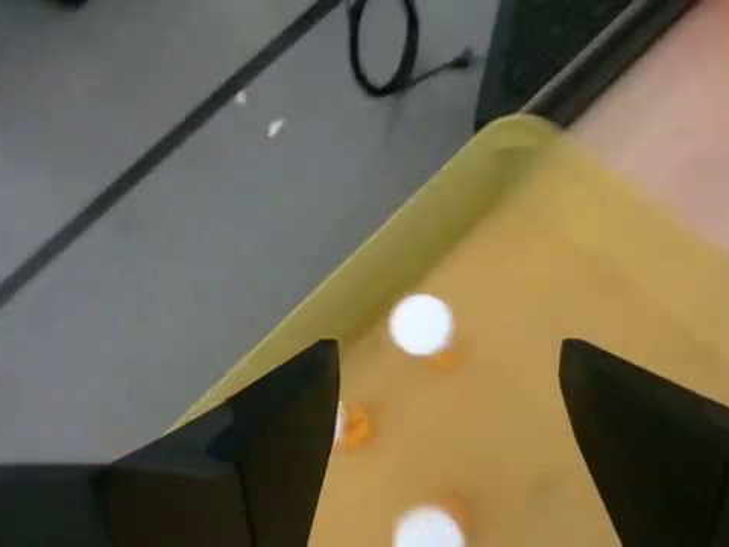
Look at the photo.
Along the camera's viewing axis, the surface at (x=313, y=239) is 49.6 inches out.
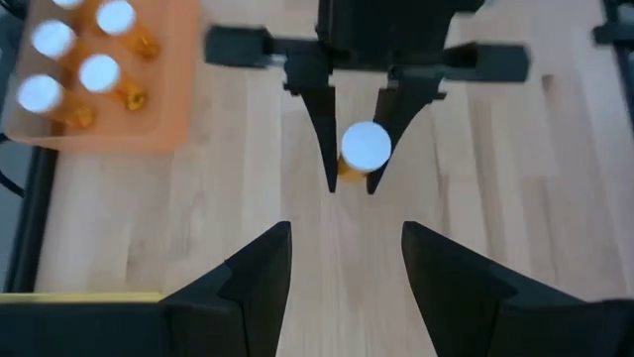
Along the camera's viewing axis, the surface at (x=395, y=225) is 14.6 inches out.
